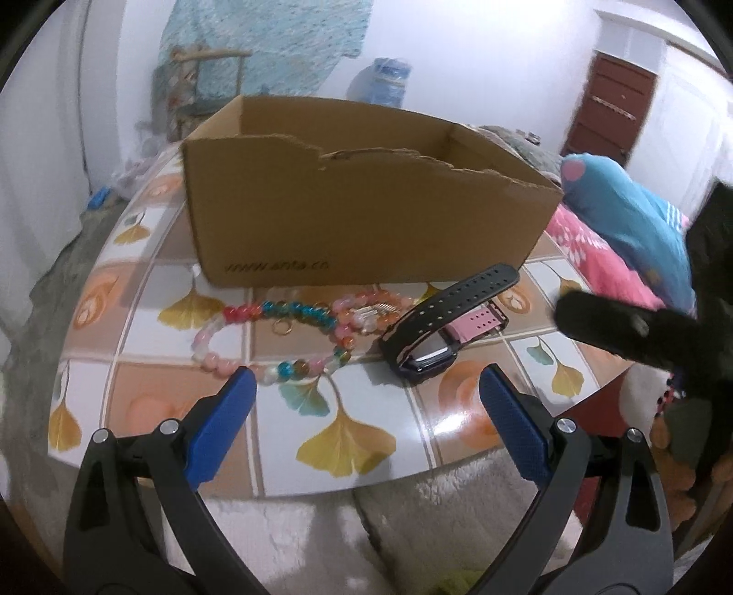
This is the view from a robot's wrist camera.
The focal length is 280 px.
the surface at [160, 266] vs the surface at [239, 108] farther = surface at [239, 108]
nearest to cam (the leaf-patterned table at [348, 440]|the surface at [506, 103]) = leaf-patterned table at [348, 440]
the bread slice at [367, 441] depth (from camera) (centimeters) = No bread slice visible.
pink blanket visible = Yes.
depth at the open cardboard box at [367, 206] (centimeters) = 16.7
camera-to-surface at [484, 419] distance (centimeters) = 16.6
